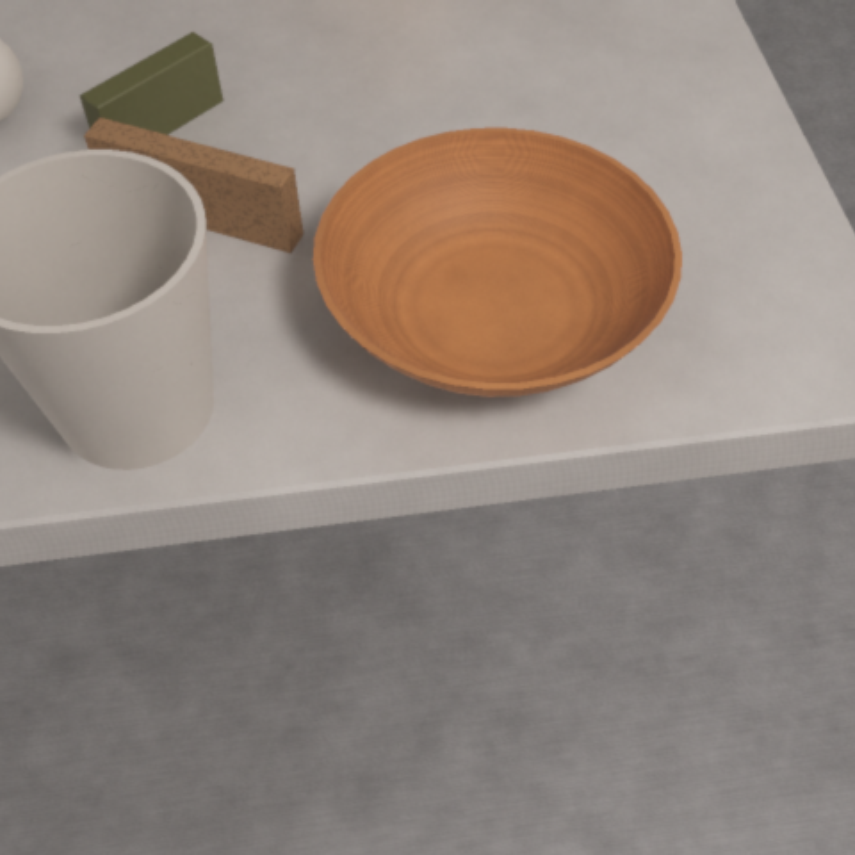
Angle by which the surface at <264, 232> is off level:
90 deg
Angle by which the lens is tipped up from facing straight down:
37 deg
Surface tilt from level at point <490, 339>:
0 deg
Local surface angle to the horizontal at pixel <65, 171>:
82 deg
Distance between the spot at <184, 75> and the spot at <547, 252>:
199 mm
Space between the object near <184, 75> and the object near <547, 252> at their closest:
121 mm
